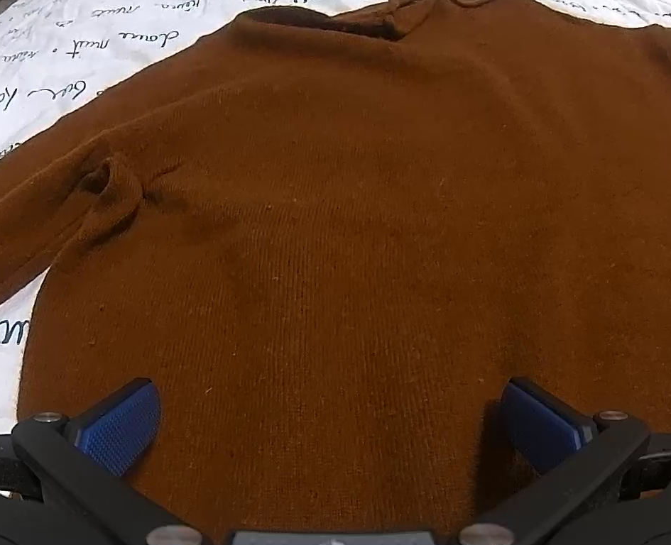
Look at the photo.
In this photo, of the surface at (258,502) and the surface at (403,294), the one closer to the camera is the surface at (258,502).
A straight line from the surface at (655,463) to the surface at (403,294) would be 116 millimeters long.
Looking through the camera, the surface at (655,463) is about 84 millimeters away.
Seen from the camera, the surface at (444,487) lies at a depth of 140 millimeters.
